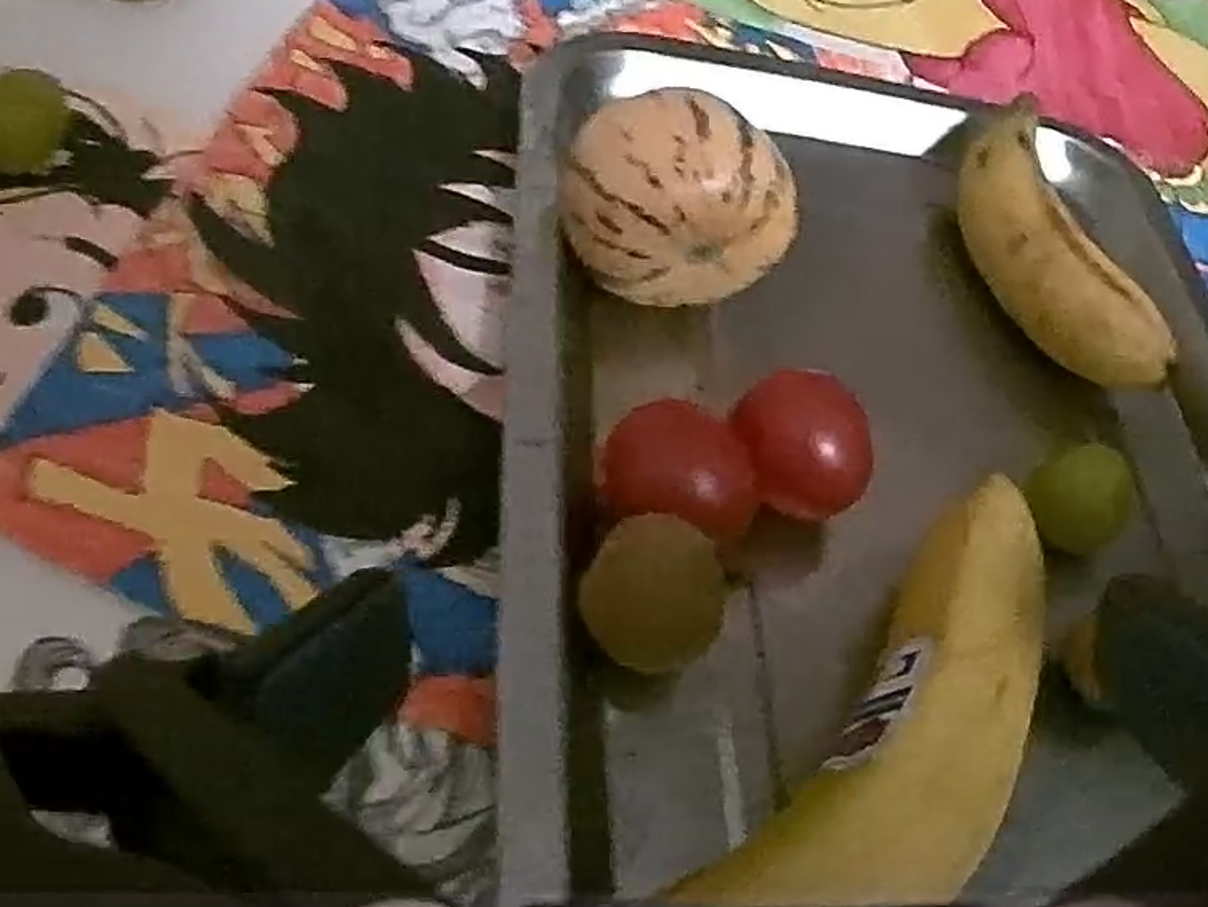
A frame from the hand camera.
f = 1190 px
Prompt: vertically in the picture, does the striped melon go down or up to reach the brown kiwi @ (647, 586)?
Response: down

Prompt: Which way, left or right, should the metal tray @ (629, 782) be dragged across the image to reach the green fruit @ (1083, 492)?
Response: right

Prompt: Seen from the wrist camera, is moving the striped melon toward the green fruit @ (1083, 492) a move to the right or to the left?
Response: right

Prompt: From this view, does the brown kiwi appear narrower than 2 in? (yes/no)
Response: yes

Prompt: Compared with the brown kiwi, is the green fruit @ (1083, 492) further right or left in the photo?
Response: right

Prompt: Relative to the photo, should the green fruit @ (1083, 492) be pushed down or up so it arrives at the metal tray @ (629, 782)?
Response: down

